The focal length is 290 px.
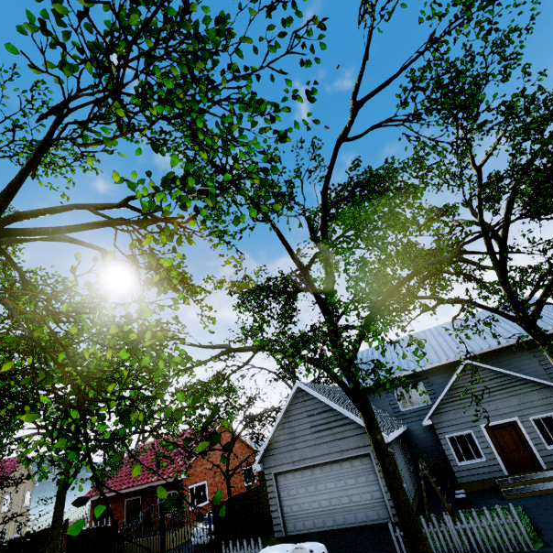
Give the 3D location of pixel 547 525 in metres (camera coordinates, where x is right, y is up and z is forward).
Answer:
(8.98, -8.25, 10.06)

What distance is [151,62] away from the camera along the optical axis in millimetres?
3276

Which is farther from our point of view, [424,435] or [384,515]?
[424,435]

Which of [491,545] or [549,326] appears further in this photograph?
[549,326]

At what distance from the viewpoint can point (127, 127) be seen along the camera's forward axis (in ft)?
12.1

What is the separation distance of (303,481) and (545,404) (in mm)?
12523

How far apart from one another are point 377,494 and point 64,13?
16.7 metres

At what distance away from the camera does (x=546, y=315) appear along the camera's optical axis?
63.1 ft

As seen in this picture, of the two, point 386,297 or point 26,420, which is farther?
point 386,297

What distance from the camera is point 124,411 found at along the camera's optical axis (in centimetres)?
319

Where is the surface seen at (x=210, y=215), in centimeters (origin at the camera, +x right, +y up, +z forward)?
(-268, 246, 1168)

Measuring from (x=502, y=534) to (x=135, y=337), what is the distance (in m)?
12.7

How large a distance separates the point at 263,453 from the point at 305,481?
94.4 inches

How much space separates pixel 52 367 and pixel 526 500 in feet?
57.9

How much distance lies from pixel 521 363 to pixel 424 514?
10.8 meters

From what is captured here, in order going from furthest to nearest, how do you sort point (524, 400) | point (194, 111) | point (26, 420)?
point (524, 400) > point (194, 111) > point (26, 420)

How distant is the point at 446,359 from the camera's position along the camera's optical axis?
19.9m

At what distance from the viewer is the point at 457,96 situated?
7516 mm

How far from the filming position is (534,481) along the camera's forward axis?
13504 mm

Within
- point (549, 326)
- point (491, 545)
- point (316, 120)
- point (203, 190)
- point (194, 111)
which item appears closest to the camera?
point (203, 190)

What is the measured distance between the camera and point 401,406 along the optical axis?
796 inches

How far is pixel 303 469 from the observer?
1439 centimetres

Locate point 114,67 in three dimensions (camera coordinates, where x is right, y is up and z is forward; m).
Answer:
(-1.96, 2.53, 3.46)
